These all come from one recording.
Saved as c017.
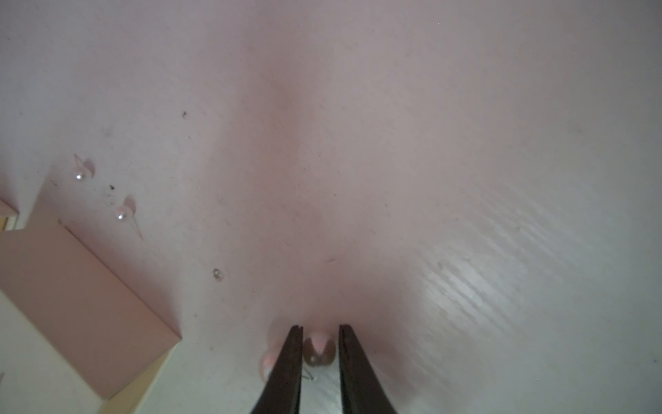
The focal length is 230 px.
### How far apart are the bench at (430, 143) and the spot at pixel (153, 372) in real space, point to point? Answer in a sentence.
Taking depth into account, the bench at (430, 143) and the spot at pixel (153, 372) are 15.9 centimeters apart.

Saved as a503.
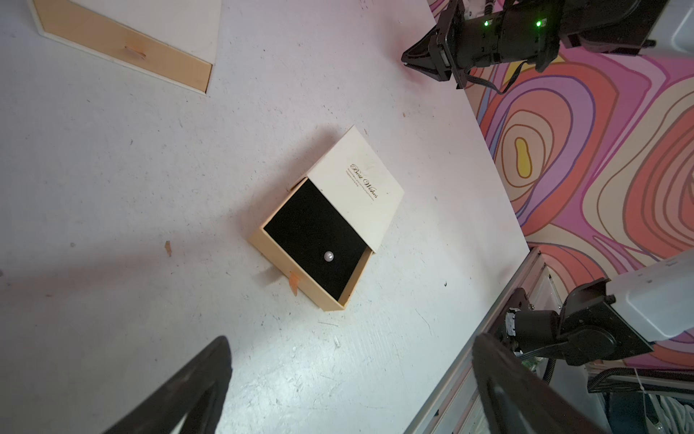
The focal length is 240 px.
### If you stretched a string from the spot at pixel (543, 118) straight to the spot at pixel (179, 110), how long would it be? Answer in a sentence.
Measured in 3D, the distance from the spot at pixel (543, 118) to the spot at pixel (179, 110) is 69.3 centimeters.

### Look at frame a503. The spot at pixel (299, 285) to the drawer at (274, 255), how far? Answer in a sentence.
The drawer at (274, 255) lies at a distance from the spot at pixel (299, 285) of about 3.3 centimeters.

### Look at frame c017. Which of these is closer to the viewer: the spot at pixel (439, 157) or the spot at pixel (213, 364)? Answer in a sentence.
When the spot at pixel (439, 157) and the spot at pixel (213, 364) are compared by distance to the camera, the closer is the spot at pixel (439, 157).

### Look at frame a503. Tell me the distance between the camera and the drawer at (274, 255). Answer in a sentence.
The estimated depth of the drawer at (274, 255) from the camera is 18.5 centimeters.

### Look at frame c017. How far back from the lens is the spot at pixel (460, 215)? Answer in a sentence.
The range from the camera to the spot at pixel (460, 215) is 8.8 centimeters.

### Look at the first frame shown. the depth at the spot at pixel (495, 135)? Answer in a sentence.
In camera coordinates, the spot at pixel (495, 135) has a depth of 8.5 centimeters.

